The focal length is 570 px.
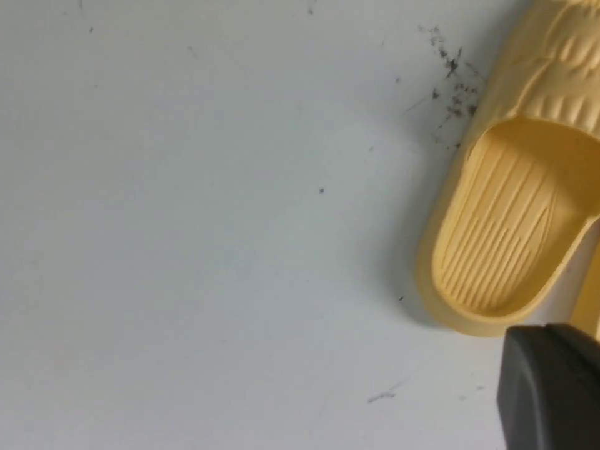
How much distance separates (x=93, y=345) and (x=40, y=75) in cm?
19.3

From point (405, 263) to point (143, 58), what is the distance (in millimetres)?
231

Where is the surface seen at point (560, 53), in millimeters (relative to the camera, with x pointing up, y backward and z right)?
(100, -332, 152)

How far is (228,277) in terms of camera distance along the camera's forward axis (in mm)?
382

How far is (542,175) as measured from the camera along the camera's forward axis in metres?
0.361

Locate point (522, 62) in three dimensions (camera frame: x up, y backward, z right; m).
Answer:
(0.099, -0.345, 0.135)

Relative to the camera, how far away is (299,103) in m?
0.393

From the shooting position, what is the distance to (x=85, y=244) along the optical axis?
390mm

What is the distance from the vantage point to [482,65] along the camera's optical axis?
389 mm

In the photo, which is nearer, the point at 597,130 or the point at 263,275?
the point at 597,130

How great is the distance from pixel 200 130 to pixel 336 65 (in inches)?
4.10

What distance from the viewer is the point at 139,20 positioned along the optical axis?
403 millimetres

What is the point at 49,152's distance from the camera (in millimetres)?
399

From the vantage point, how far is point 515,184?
36.1 centimetres

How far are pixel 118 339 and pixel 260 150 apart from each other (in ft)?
0.522

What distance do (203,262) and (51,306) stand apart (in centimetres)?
10.7

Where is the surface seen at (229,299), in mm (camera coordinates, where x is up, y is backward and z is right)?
(-50, -380, -47)

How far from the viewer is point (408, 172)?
1.262 ft

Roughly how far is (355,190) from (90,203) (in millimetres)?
183

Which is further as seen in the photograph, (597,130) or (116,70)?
(116,70)
